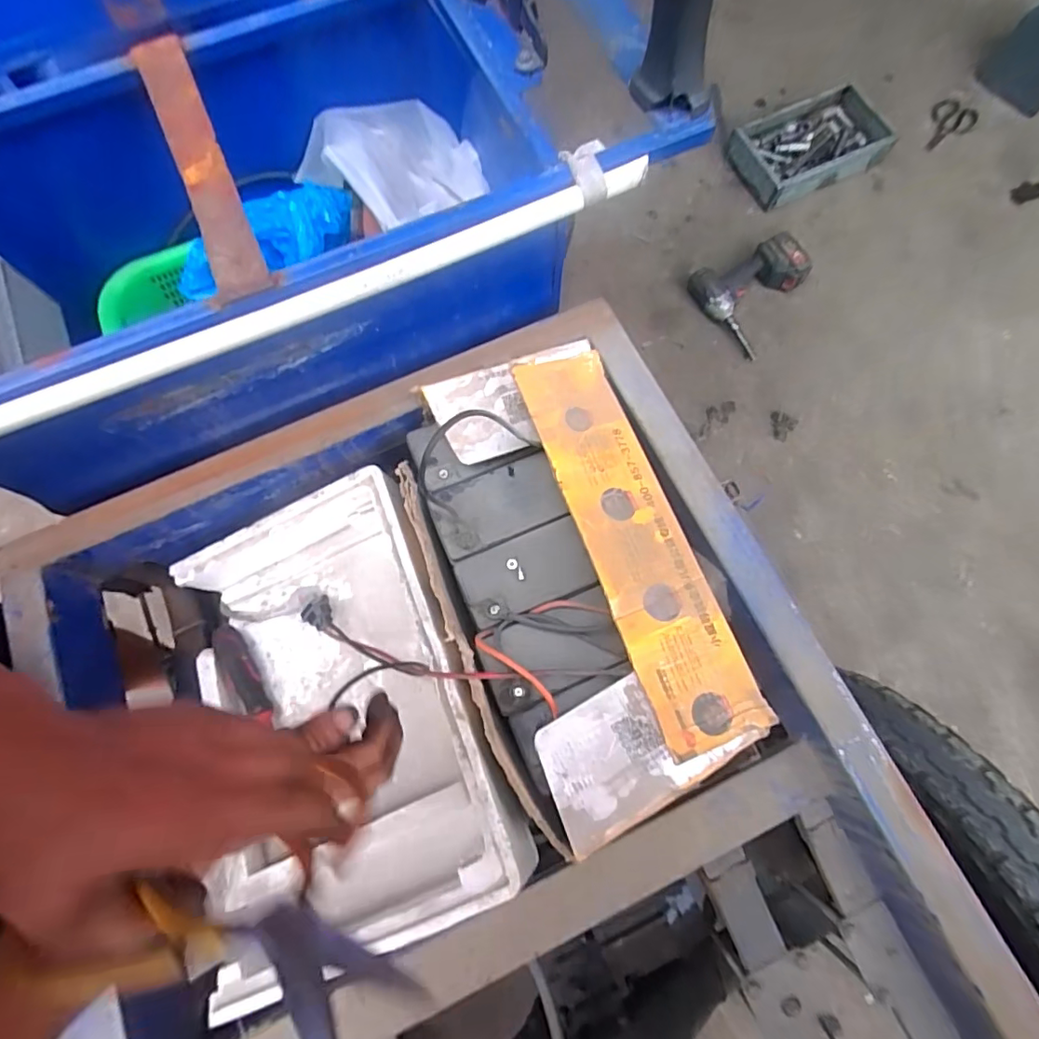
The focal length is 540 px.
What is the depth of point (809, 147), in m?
1.266
